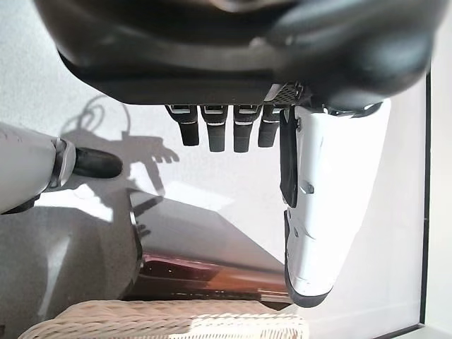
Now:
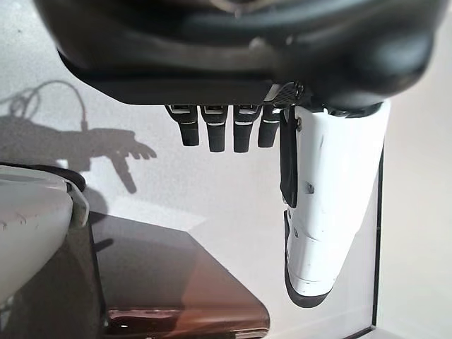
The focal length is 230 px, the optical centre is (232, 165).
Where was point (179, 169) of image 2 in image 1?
[203, 150]
